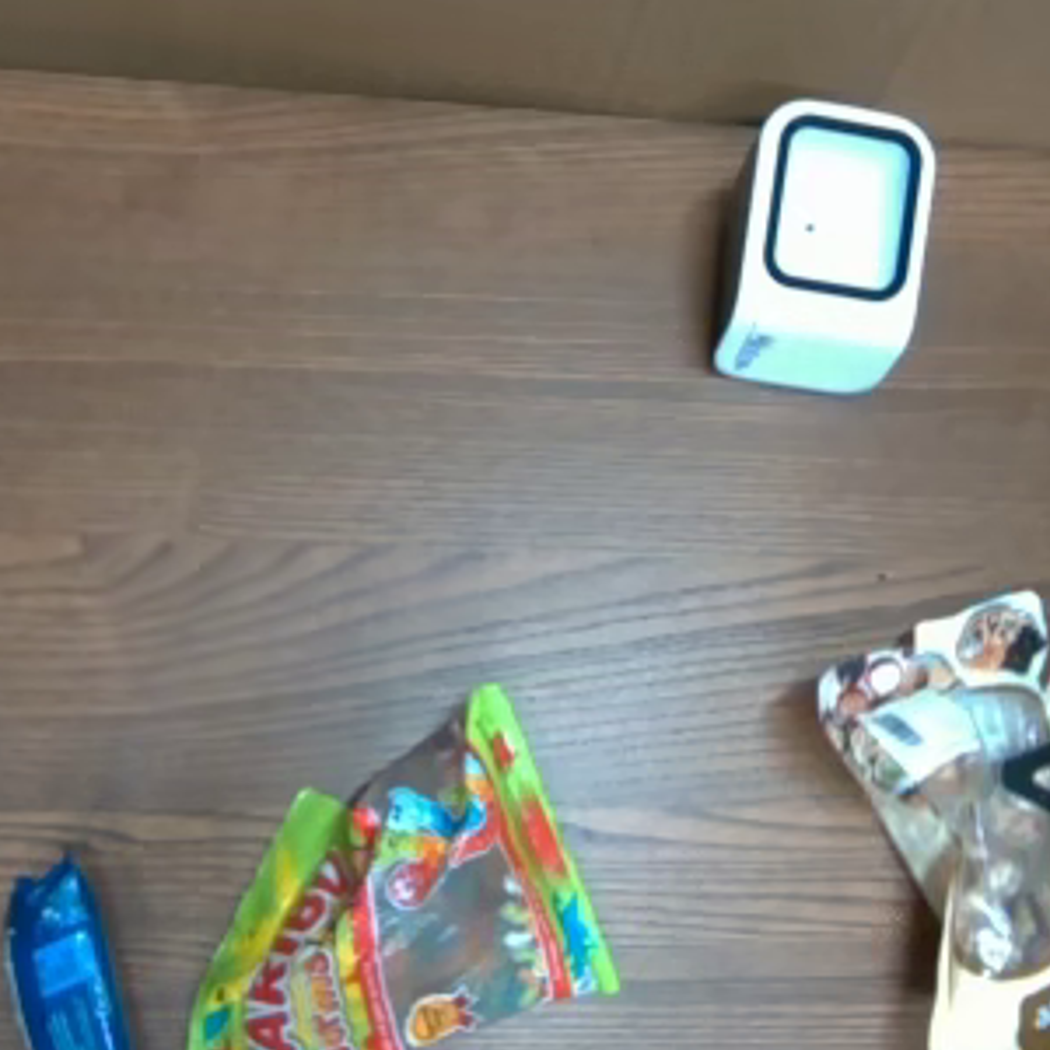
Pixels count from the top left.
- What would a ruler say the white barcode scanner is, lengthwise (centimetres)?
- 13.8 cm
- What does the white barcode scanner measure across (centimetres)?
- 9.2 cm
- What's the depth of the snack pouch at (414, 925) in this frame (centimetres)?
- 44.4 cm
